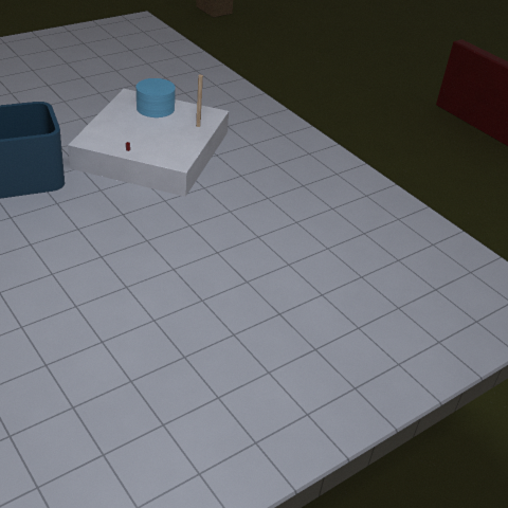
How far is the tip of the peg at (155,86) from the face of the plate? Approx. 1.2 inches
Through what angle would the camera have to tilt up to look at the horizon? Approx. 39°
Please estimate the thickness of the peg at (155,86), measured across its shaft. Approx. 1.9 inches
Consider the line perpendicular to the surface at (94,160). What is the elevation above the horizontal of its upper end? Approx. 0°
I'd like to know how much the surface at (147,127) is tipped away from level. Approx. 0°
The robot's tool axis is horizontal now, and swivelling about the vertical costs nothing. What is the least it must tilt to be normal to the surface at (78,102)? Approx. 90°
